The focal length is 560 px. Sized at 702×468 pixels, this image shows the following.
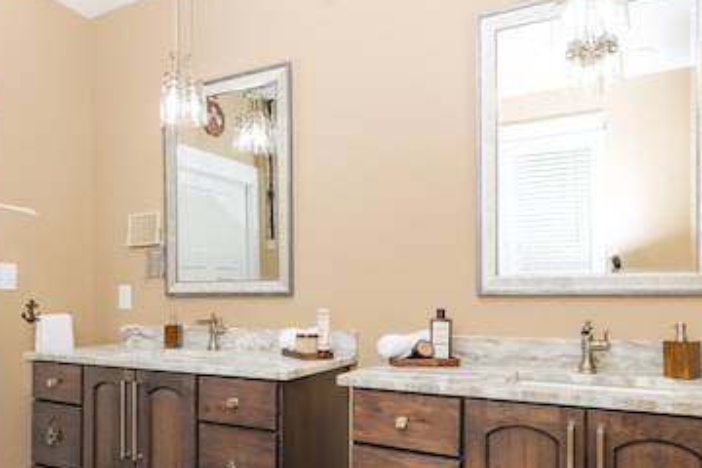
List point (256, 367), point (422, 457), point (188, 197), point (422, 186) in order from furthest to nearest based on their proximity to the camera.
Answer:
1. point (188, 197)
2. point (422, 186)
3. point (256, 367)
4. point (422, 457)

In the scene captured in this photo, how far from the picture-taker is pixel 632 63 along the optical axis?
1977mm

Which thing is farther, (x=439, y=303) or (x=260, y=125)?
(x=260, y=125)

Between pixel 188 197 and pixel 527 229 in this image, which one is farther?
pixel 188 197

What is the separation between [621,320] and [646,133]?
611mm

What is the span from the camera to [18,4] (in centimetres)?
280

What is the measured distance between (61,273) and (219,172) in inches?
40.7

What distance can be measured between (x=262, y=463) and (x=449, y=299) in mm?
913

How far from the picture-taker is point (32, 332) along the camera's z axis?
2.66 meters

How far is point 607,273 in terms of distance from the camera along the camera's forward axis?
1918mm

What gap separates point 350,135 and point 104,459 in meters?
1.65

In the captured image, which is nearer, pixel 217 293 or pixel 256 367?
pixel 256 367

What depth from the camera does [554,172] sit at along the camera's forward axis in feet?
6.67

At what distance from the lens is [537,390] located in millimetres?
1465

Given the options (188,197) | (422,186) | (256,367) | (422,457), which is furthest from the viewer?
(188,197)

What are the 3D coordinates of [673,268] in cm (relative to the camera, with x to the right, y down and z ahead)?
(102, 12, 185)

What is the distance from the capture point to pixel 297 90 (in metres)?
2.53

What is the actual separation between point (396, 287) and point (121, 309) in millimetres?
1540

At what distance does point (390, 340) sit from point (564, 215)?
0.73 metres

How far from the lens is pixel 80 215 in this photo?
298 cm

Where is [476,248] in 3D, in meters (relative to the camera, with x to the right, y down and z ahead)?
(0.46, 0.06, 2.10)

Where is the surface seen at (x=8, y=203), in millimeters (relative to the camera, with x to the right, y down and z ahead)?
(-1643, -138, 2617)

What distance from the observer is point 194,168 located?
2.73 metres
